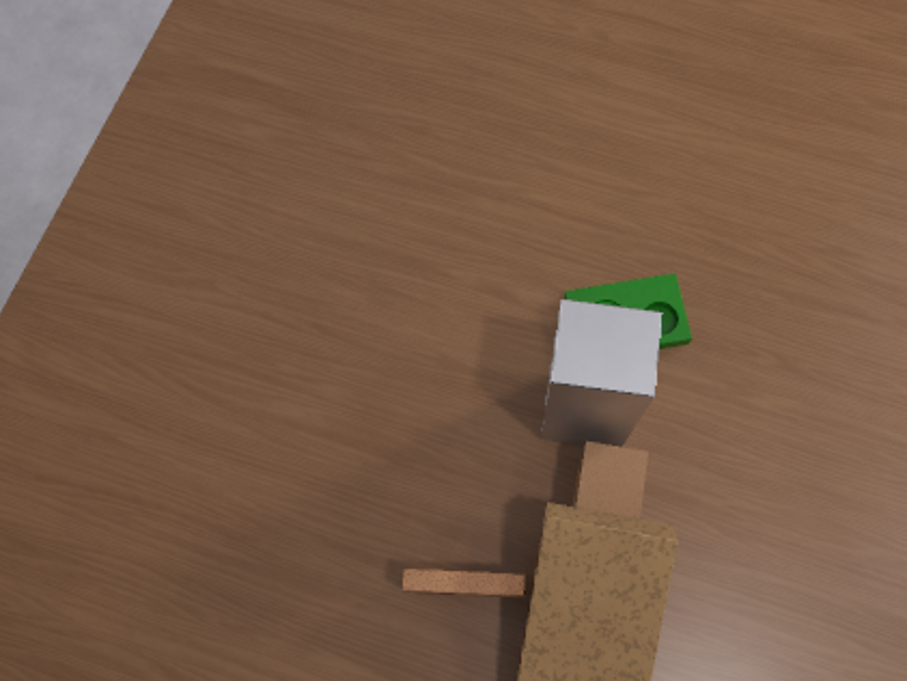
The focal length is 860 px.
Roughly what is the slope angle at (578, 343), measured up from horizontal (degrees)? 0
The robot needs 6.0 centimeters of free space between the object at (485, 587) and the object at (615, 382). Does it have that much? yep
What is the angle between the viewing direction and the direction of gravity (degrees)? 18
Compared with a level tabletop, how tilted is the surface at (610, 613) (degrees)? 25
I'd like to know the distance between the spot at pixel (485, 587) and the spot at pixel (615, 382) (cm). 17.2
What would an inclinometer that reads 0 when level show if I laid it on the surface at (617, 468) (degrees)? 0
